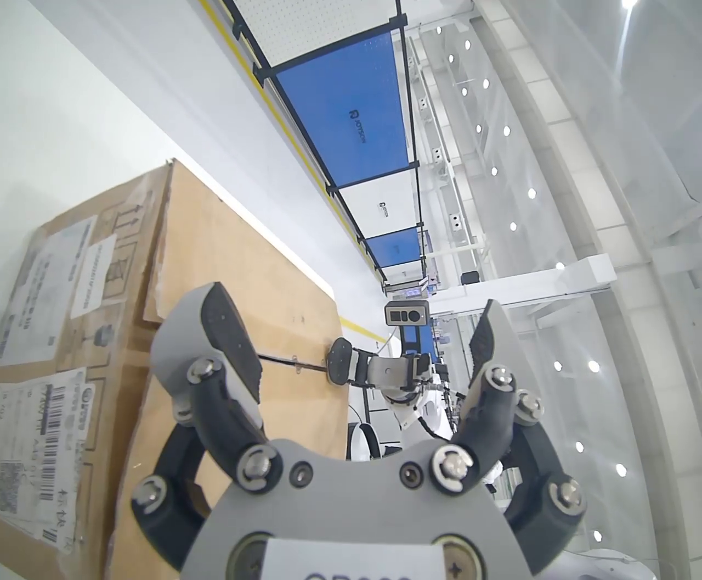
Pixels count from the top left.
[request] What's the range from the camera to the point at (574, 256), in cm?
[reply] Depth: 424.2 cm.
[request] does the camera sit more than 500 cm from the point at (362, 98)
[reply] no
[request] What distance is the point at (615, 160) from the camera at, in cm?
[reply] Approximately 357.3 cm.
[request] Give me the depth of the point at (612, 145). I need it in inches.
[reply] Looks like 139.7 in.
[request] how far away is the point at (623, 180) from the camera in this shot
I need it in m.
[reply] Maybe 3.537 m.
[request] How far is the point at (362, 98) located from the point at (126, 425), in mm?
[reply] It comes to 2740 mm.
